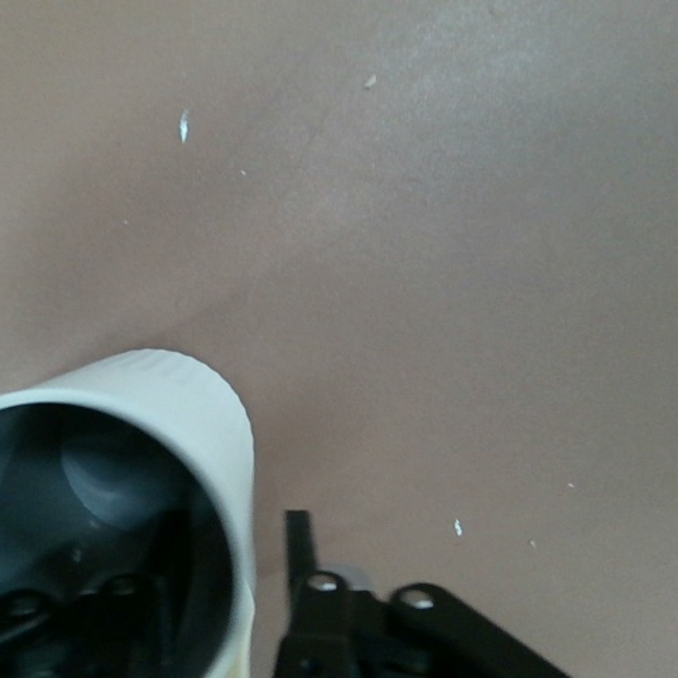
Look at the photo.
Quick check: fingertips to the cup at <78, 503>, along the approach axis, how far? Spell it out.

four centimetres

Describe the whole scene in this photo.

A white, hollow cylindrical container with a dark interior lies at the lower left, its open end facing the camera. Black gripper parts reach in from the bottom edge. The rest of the view is a plain brownish surface scattered with a few tiny pale flecks.

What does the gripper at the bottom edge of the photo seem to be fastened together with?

Metal screws or bolts

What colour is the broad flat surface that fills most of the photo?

Brownish tan

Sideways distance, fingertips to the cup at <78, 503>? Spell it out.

six centimetres to the left

